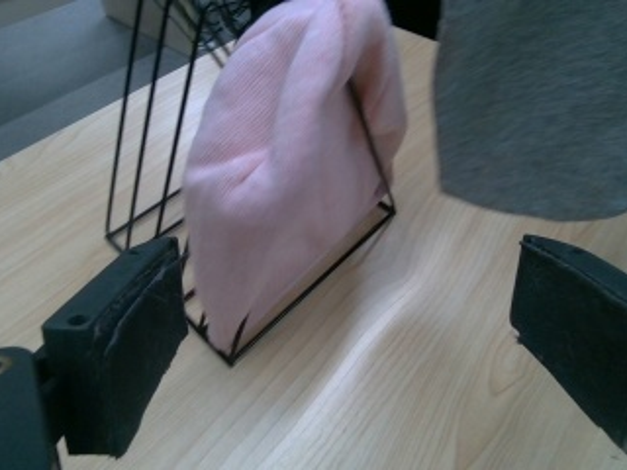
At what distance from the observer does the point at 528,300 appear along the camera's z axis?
0.301 ft

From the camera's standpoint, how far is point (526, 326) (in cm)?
9.3

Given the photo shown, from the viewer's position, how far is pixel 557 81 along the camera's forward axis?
0.584 ft

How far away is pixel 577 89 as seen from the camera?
0.178 meters

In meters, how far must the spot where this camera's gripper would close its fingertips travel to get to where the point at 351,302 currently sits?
0.212

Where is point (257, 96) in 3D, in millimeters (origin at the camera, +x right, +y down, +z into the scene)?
(-24, -60, 183)

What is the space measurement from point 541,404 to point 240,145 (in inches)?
9.86

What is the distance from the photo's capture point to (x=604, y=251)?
0.355 meters

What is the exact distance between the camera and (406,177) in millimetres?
405

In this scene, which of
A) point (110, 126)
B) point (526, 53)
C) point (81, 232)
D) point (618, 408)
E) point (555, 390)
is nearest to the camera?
point (618, 408)

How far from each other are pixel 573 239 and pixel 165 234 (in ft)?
1.125

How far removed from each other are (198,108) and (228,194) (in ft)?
1.048

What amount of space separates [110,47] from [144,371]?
1921 millimetres

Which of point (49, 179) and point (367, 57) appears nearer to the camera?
point (367, 57)

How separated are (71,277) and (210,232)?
0.639 ft

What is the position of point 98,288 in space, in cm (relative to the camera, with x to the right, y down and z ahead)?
(-3.7, 0.9, 7.2)

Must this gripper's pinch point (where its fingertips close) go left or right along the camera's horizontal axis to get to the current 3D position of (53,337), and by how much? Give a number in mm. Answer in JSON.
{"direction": "left", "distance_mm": 46}

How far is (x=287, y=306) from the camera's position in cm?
31.4

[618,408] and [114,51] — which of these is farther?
[114,51]

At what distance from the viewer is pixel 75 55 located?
1.608 m

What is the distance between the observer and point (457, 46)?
179 millimetres

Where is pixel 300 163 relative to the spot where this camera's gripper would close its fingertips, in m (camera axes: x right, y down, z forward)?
(-0.012, -0.035, 0.055)

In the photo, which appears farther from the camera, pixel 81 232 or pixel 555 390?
pixel 81 232

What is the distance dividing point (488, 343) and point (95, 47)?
1865 mm

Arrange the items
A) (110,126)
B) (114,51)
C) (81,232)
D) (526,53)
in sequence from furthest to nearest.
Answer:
(114,51)
(110,126)
(81,232)
(526,53)

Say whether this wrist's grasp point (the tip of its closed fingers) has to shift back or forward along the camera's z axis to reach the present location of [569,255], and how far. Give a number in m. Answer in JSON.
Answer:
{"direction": "back", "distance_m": 0.030}

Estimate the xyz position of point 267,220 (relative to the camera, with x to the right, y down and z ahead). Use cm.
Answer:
(-2.0, -0.6, 18.2)
